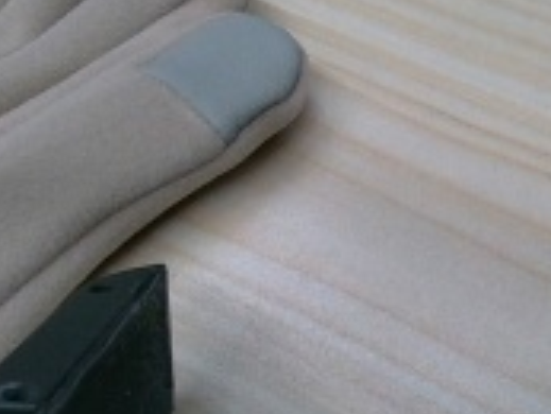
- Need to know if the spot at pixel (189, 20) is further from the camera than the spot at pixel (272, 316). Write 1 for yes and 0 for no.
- 1
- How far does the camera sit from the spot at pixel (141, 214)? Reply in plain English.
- Depth: 118 millimetres.
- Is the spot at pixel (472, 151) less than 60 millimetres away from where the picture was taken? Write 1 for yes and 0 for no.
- 0
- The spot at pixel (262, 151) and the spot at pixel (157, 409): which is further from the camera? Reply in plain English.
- The farther one is the spot at pixel (262, 151).
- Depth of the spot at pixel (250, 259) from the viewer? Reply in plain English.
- I'd estimate 119 millimetres.
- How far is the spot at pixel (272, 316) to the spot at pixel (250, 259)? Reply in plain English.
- Somewhere around 12 millimetres.
